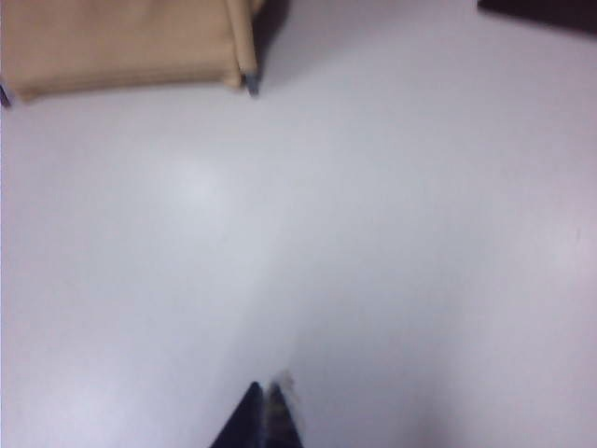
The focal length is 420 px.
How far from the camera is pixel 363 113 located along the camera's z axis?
0.687 feet

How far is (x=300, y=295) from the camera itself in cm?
16.2

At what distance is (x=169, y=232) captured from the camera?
197 mm

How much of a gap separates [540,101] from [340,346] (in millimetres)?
137

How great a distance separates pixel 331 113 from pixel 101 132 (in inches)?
5.58

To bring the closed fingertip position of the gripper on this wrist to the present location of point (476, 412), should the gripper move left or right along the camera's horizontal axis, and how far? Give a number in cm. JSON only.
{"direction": "right", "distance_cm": 6.0}

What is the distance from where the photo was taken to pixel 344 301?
0.511 feet

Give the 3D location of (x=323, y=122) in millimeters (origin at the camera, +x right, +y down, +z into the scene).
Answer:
(10, -50, 213)

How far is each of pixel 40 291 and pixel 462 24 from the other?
0.821 feet

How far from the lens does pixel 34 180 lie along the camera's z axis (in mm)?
246

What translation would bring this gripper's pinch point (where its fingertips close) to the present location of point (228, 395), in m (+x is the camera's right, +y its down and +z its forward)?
(-0.017, 0.022, 0.051)

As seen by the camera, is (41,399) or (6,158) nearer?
(41,399)

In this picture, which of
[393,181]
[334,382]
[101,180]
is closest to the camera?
[334,382]

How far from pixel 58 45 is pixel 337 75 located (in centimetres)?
16.7

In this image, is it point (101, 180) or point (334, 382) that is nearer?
point (334, 382)

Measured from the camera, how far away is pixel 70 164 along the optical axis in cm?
24.6

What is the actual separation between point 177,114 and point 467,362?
0.199 meters

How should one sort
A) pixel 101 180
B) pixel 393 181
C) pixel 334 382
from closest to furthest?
pixel 334 382
pixel 393 181
pixel 101 180

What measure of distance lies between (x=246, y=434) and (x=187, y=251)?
11.9 cm

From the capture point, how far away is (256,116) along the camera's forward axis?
0.228 meters

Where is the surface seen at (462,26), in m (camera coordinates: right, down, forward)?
(0.085, -0.105, 0.228)

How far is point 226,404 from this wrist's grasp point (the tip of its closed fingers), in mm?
58

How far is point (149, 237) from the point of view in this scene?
7.81 inches

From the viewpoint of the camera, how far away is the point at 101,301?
7.26 inches

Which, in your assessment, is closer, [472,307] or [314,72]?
[472,307]

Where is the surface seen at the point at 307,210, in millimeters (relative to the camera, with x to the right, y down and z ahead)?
(2, -5, 184)

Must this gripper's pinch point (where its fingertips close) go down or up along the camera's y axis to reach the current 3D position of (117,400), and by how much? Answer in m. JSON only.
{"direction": "down", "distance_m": 0.028}
